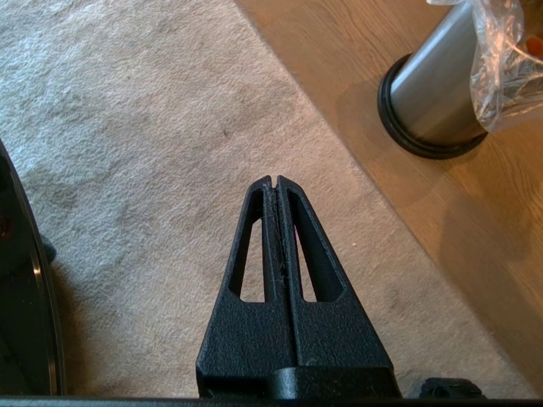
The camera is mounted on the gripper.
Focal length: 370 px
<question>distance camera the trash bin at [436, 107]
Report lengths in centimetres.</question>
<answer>65.9</answer>
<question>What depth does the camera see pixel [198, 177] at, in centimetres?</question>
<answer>71.2</answer>
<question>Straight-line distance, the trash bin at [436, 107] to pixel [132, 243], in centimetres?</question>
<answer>59.3</answer>
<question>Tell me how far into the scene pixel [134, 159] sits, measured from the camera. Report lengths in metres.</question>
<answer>0.708</answer>
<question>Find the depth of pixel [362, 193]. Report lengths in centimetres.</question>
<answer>73.7</answer>
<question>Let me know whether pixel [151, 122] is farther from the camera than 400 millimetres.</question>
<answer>Yes</answer>
